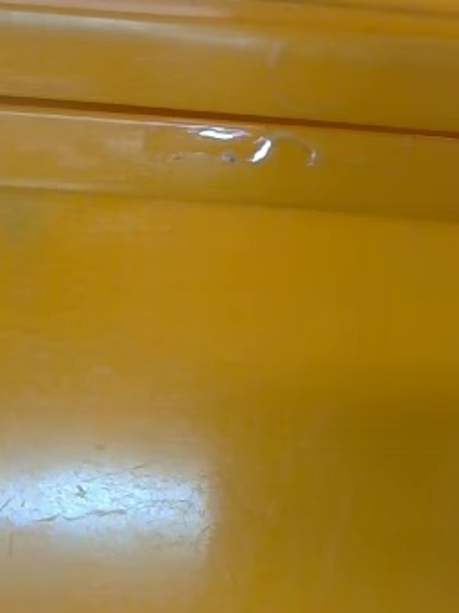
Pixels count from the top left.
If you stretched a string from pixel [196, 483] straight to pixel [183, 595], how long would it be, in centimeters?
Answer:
About 5.0 cm apart.
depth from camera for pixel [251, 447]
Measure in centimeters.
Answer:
Around 22.5 cm.
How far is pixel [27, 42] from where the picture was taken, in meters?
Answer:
The camera is 0.122 m from pixel [27, 42].
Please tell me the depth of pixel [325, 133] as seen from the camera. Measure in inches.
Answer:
4.9 in from the camera.
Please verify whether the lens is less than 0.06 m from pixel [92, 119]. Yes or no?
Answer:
No.
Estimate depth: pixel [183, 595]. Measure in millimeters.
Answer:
Estimated at 251 mm.
